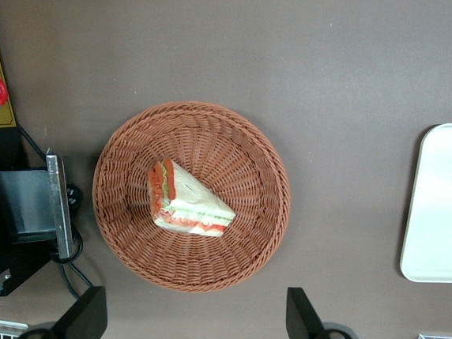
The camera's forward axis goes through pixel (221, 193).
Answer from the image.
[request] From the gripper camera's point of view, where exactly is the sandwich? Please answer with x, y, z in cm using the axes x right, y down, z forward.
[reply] (-4.4, 1.3, 38.2)
